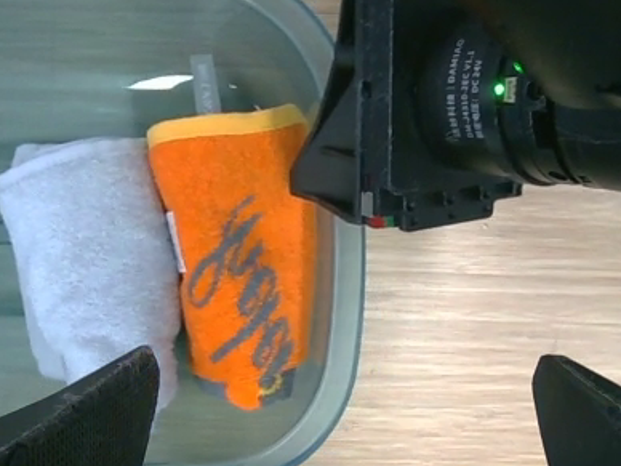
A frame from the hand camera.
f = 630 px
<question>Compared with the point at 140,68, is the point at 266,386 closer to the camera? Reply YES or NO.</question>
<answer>YES</answer>
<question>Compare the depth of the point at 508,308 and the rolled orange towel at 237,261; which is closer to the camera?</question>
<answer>the rolled orange towel at 237,261</answer>
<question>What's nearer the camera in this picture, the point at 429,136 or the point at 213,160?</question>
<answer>the point at 429,136</answer>
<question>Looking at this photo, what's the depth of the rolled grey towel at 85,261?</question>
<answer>roughly 309 mm</answer>
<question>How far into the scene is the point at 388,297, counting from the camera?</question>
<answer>roughly 368 mm</answer>
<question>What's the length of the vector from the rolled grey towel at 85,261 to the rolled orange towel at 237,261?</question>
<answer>roughly 72 mm</answer>
